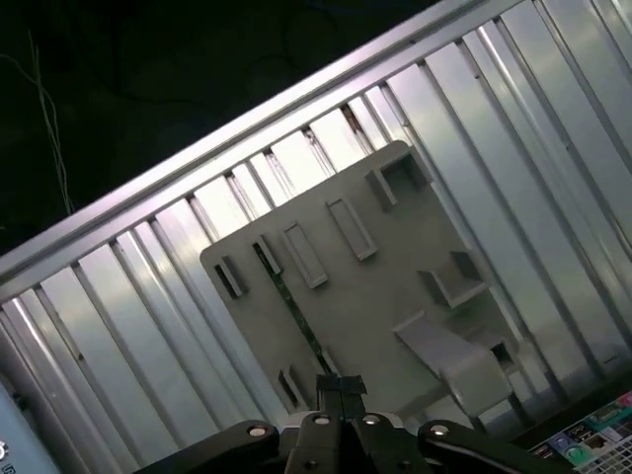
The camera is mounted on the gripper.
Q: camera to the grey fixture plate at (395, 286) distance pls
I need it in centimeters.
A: Around 34.1 cm
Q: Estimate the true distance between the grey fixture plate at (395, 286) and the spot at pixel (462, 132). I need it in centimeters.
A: Around 15.1 cm
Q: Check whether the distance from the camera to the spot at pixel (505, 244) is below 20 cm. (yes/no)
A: No
